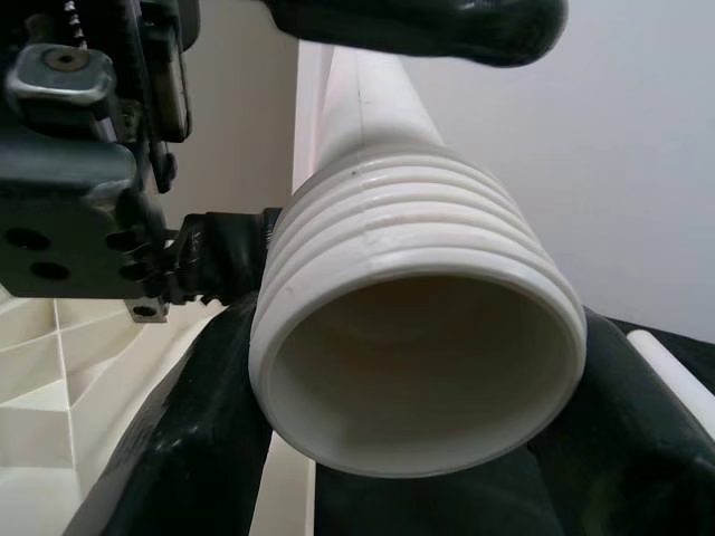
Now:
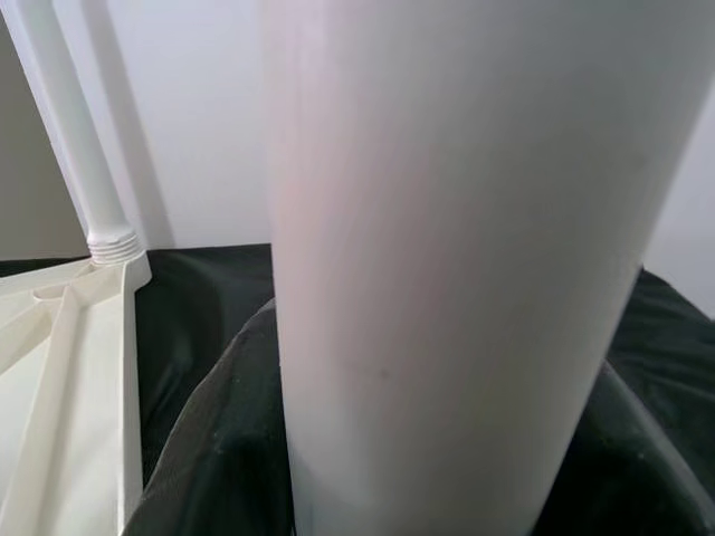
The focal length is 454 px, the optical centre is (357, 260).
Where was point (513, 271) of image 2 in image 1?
out of view
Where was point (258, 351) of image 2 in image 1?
on the gripper
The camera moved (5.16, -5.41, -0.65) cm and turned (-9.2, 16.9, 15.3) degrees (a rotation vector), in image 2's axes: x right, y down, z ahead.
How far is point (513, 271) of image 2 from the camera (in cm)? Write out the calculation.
In image 1: out of view, so can't triangulate
Depth ≈ 5.4 cm
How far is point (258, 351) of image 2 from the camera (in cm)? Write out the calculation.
In image 1: it moves with the camera, so can't triangulate
Depth ≈ 6.8 cm
